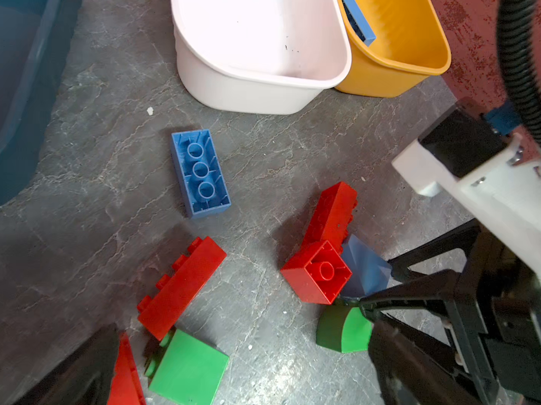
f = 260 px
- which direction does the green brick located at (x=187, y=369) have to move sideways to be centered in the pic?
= right
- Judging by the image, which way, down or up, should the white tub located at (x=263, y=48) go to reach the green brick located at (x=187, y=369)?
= down
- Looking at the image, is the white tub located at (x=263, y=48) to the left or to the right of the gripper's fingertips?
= right
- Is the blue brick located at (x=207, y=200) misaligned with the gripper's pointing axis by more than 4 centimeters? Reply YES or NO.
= NO.
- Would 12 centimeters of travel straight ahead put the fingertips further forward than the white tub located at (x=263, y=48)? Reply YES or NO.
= NO.
